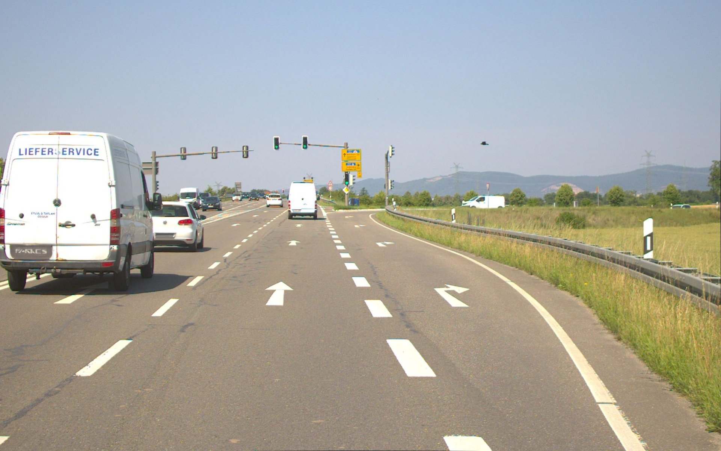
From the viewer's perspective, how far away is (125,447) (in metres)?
7.97

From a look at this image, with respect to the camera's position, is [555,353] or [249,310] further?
[249,310]

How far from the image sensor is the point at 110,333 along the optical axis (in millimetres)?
14607

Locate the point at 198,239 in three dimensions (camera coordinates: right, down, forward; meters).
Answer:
(-4.55, 0.54, 36.71)

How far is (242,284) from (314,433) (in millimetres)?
14387

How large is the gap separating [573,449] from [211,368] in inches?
181

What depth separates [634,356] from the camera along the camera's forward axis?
12886 millimetres

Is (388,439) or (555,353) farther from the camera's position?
(555,353)

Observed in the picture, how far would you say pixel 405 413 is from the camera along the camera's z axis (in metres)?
9.38

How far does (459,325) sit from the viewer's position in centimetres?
1588

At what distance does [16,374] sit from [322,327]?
4967mm

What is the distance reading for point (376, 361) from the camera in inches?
483

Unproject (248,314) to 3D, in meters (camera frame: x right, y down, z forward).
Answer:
(-1.46, 1.24, 17.21)

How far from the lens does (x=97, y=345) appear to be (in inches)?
524

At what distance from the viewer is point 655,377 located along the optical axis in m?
11.2

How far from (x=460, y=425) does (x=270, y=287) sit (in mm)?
13396

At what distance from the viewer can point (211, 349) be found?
13.2 m

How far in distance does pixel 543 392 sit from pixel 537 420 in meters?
1.32

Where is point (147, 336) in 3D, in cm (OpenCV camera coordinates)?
(-235, 128, 1433)

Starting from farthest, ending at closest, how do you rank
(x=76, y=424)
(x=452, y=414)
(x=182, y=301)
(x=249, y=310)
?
(x=182, y=301)
(x=249, y=310)
(x=452, y=414)
(x=76, y=424)

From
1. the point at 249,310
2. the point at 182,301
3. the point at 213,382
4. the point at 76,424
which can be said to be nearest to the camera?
the point at 76,424

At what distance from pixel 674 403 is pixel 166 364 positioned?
4.68 meters

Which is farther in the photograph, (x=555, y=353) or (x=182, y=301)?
(x=182, y=301)
